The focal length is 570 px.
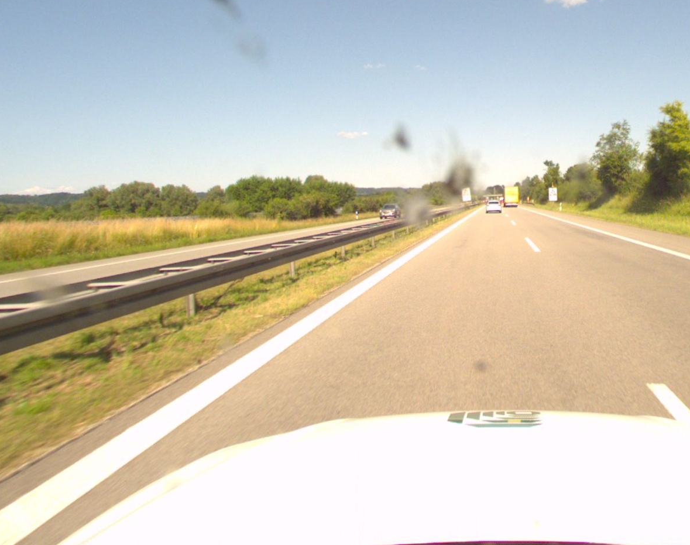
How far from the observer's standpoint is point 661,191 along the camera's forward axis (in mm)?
37190

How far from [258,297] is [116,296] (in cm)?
346

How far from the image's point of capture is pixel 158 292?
23.6 ft

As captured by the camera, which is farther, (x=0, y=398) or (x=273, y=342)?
(x=273, y=342)

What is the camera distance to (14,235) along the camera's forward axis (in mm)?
29160

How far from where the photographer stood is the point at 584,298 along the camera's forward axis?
26.6 ft

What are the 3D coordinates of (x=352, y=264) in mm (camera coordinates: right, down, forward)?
(311, -203, 13902)

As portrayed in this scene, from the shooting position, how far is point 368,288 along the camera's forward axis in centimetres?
1022

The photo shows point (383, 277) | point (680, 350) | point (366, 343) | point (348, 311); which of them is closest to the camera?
point (680, 350)

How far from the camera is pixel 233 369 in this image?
581cm

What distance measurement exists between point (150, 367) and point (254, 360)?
0.90 m

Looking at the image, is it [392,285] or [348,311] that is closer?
[348,311]

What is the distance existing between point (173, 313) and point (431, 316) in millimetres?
3675

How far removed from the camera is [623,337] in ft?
18.8

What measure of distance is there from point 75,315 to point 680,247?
48.7 feet

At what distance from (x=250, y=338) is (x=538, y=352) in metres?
3.33

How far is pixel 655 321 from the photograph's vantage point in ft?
20.4

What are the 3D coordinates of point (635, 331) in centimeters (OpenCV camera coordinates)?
(323, 69, 587)

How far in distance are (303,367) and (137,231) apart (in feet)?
108

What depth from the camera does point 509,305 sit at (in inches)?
313

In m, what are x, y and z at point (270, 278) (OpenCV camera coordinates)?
(-1.34, 0.08, 12.35)

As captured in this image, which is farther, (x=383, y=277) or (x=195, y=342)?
(x=383, y=277)

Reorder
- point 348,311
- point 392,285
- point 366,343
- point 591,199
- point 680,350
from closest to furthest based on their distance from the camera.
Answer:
point 680,350 < point 366,343 < point 348,311 < point 392,285 < point 591,199
